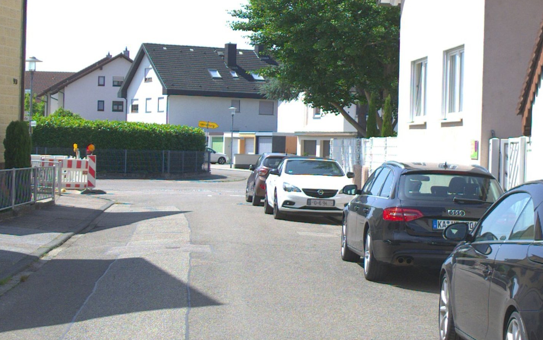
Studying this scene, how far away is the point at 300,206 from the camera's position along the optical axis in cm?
2904

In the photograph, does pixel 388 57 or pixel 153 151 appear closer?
pixel 388 57

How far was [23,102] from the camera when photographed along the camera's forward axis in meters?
32.4

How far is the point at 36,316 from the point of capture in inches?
484

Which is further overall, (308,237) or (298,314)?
(308,237)

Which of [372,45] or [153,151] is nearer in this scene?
[372,45]

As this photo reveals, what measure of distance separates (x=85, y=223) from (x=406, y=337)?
1658 centimetres

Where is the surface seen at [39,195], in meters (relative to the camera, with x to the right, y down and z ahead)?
(-5.57, 0.60, 31.31)

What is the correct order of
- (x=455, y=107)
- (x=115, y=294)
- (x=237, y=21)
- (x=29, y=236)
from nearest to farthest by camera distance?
1. (x=115, y=294)
2. (x=29, y=236)
3. (x=455, y=107)
4. (x=237, y=21)

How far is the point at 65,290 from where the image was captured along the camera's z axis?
14.6 metres

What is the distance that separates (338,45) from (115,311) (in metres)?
26.0

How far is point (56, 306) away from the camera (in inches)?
507

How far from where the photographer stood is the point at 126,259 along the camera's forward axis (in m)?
18.2

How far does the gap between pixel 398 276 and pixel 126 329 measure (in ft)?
17.5

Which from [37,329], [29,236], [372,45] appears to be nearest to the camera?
[37,329]

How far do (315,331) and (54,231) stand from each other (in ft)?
41.7

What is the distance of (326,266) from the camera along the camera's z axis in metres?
17.3

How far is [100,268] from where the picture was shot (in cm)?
1705

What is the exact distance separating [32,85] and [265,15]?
11.4 m

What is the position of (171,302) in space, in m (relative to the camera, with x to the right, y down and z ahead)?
(-0.98, 1.29, 12.82)

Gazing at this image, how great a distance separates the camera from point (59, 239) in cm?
2161

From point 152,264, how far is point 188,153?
45015mm

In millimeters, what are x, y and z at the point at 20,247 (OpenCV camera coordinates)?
(-3695, 1130, 19171)
